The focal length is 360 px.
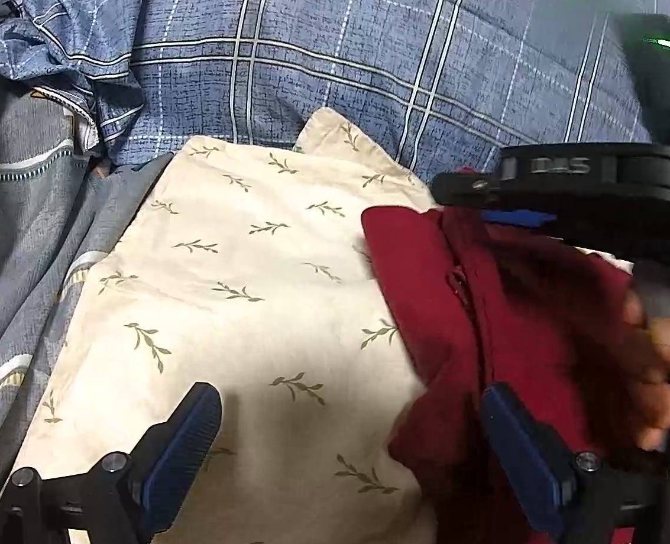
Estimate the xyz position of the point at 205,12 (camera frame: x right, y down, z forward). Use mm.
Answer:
(-109, -215, 232)

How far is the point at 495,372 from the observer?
13.2cm

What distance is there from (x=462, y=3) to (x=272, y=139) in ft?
0.668

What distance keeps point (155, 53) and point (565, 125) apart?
372 millimetres

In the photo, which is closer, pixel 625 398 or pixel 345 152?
pixel 625 398

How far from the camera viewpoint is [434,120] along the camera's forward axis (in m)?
0.274

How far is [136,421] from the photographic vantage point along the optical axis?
11.5 cm

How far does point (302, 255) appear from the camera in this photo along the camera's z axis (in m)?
0.212

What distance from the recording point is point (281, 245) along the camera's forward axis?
215 mm

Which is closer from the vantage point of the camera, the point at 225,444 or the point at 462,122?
the point at 225,444

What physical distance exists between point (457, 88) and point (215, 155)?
0.202 m

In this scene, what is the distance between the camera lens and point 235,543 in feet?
0.317

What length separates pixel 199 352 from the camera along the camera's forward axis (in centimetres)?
13.8

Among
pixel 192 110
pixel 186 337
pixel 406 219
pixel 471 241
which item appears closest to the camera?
pixel 186 337

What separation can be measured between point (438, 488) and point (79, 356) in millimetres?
160

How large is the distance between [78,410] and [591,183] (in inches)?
7.95

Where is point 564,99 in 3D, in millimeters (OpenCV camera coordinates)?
(211, -165, 263)

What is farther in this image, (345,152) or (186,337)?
(345,152)

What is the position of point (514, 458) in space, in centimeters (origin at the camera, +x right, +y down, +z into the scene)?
(4.9, 5.1, 8.2)

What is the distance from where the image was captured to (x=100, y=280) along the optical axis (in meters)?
0.161

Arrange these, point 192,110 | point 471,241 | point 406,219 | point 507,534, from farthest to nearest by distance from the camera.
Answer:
1. point 192,110
2. point 406,219
3. point 471,241
4. point 507,534

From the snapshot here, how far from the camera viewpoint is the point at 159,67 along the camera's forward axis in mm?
251

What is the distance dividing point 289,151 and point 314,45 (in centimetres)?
9.1
